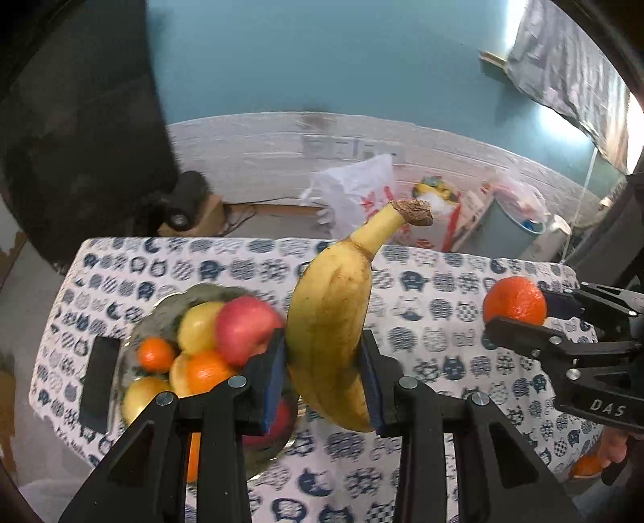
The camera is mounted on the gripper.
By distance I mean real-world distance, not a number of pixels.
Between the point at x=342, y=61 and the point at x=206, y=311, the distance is 70.0 centimeters.
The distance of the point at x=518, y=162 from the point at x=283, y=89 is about 87.0 centimeters.
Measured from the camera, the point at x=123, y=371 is 25.3 centimeters away.
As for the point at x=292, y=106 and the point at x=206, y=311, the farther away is the point at x=292, y=106.
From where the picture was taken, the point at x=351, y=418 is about 11.9 centimeters away.
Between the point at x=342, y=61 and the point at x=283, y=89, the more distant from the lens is the point at x=283, y=89.
